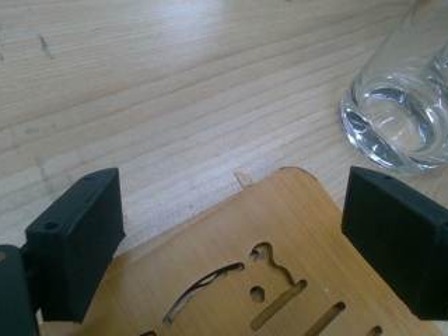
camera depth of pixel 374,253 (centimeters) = 8.8
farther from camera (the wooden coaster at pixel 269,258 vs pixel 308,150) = pixel 308,150
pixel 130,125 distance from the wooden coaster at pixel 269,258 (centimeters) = 8.7
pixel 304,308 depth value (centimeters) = 11.7
